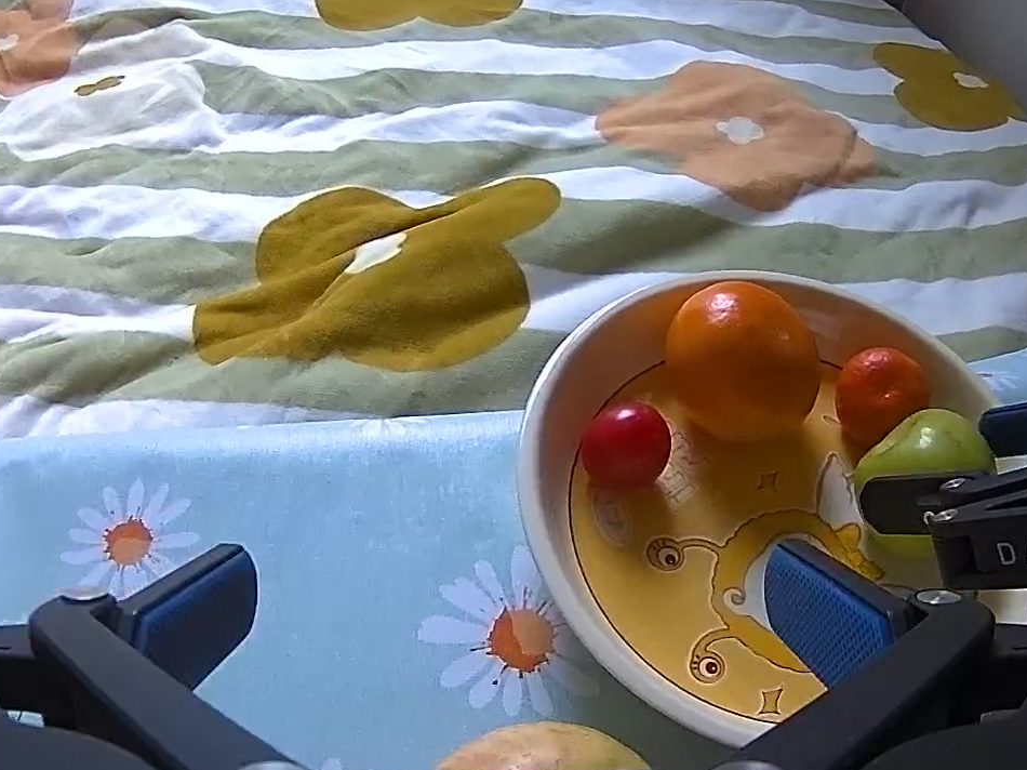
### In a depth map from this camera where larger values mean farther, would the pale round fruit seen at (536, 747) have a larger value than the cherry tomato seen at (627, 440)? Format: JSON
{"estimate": "no"}

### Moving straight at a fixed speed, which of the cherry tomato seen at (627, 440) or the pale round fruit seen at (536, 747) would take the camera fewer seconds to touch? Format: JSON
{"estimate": "the pale round fruit"}

